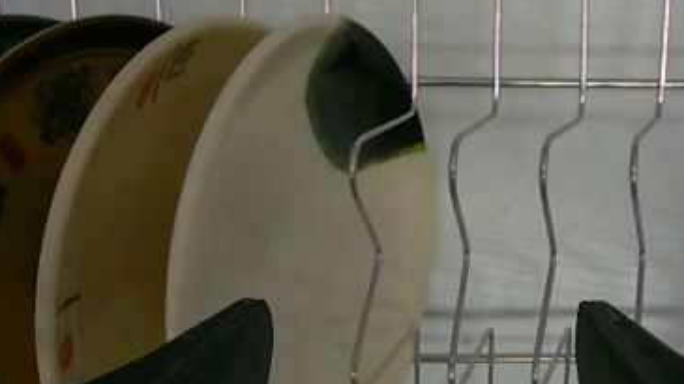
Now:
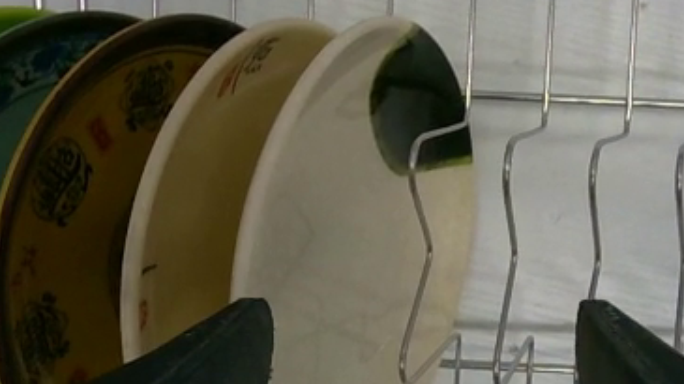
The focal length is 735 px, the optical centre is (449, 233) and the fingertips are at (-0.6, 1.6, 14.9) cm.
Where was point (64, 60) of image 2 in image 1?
out of view
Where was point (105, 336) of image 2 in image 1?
[30, 373]
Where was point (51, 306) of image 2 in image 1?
out of view
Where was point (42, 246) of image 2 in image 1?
out of view
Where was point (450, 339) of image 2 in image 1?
[408, 336]
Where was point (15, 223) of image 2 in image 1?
out of view
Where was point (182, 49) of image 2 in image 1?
[103, 52]
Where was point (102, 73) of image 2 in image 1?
[10, 85]
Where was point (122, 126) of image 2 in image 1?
[36, 141]
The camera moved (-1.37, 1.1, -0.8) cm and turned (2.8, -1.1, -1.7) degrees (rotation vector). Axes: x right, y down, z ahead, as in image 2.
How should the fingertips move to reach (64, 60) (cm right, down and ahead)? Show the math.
In image 1: out of view, so can't triangulate
Depth ≈ 19.7 cm
Right of the camera = (x − centre x) × depth / focal length = (64 − 449) × 19.7 / 735 = -10.3 cm
Down from the camera = (y − centre y) × depth / focal length = (60 − 233) × 19.7 / 735 = -4.6 cm
From the fingertips = (right, down, depth) − fingertips = (-10.3, -4.6, 19.7) − (-0.6, 1.6, 14.9) = (-9.7, -6.2, 4.8) cm
Between the fingers? no
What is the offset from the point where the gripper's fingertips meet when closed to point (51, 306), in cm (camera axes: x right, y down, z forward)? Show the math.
In image 1: out of view, so can't triangulate
Depth ≈ 17.4 cm
Right of the camera = (x − centre x) × depth / focal length = (51 − 449) × 17.4 / 735 = -9.4 cm
Down from the camera = (y − centre y) × depth / focal length = (306 − 233) × 17.4 / 735 = 1.7 cm
From the fingertips = (right, down, depth) − fingertips = (-9.4, 1.7, 17.4) − (-0.6, 1.6, 14.9) = (-8.8, 0.1, 2.5) cm
Between the fingers? no
